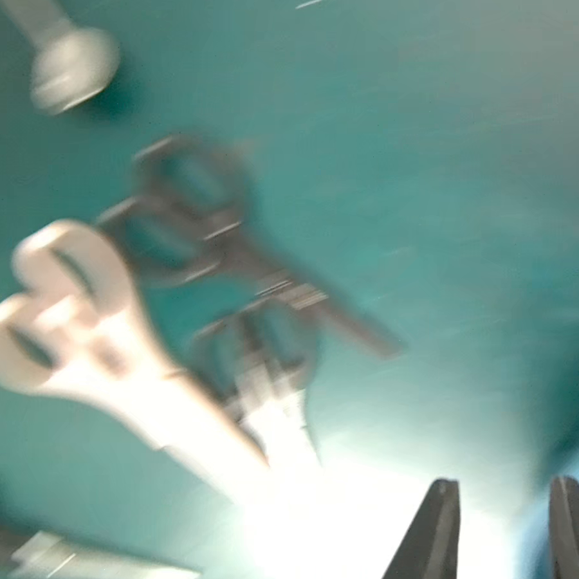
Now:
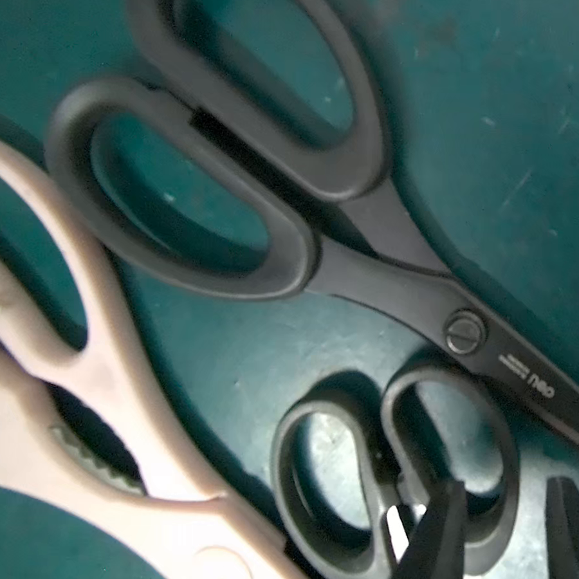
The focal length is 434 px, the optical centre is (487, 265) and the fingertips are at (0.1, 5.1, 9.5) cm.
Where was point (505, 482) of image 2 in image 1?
[306, 346]
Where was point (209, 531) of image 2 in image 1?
[166, 391]
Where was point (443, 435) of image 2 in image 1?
[276, 329]
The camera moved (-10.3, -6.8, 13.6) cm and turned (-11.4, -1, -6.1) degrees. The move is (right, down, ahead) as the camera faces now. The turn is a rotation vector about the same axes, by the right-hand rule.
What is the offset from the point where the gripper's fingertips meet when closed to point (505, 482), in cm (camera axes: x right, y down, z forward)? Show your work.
Same point in image 1: (306, 346)
Lens distortion: small
Without the rotation = (306, 346) rotated by (11.4, 1, 6.1) degrees = (314, 240)
Parallax in y = 240 - 482 = -242 px
Pixels from centre = 240 - 265 = -25 px
Depth = (focal length * move down - pixels from centre * move ahead) / parallax = (434 * (-6.8) - (-25) * 13.6) / (-242) = (-2951.2 - (-340)) / (-242) = -2611.2 / (-242) = 10.8 cm
Right of the camera: about 0.4 cm
Down from the camera: about 5.0 cm
Offset = (right, down, depth) - fingertips = (0.4, 5.0, 10.8) - (0.1, 5.1, 9.5) = (0.3, -0.1, 1.3) cm
Between the fingers? maybe
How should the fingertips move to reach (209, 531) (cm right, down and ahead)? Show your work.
Same point in image 1: (166, 391)
Lens distortion: small
Without the rotation = (166, 391) rotated by (11.4, 1, 6.1) degrees = (180, 268)
Parallax in y = 268 - 531 = -263 px
Pixels from centre = 268 - 265 = 3 px
Depth = (focal length * move down - pixels from centre * move ahead) / parallax = (434 * (-6.8) - 3 * 13.6) / (-263) = (-2951.2 - 40.8) / (-263) = -2992 / (-263) = 11.4 cm
Right of the camera: about -7.3 cm
Down from the camera: about 6.5 cm
Offset = (right, down, depth) - fingertips = (-7.3, 6.5, 11.4) - (0.1, 5.1, 9.5) = (-7.4, 1.4, 1.9) cm
Between the fingers? no
